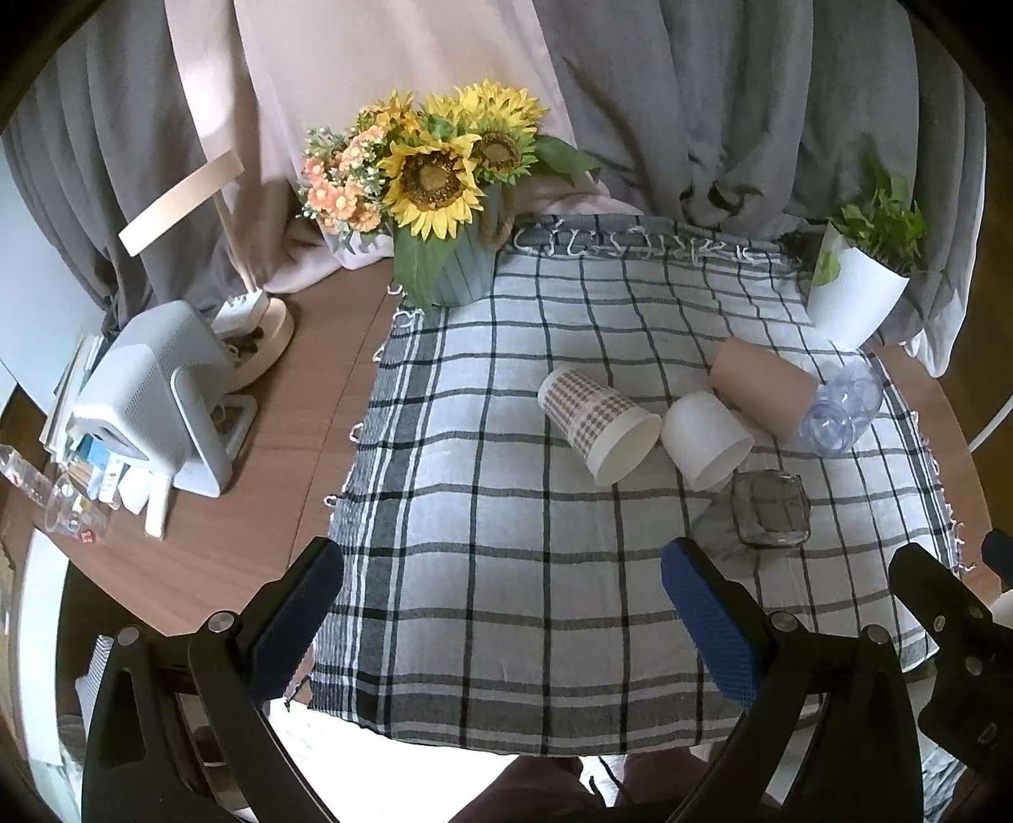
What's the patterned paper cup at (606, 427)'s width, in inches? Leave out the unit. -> 2.3
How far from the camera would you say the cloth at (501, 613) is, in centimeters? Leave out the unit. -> 27.2
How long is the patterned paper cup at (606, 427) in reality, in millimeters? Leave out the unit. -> 107
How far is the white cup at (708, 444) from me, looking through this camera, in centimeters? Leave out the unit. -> 26.9
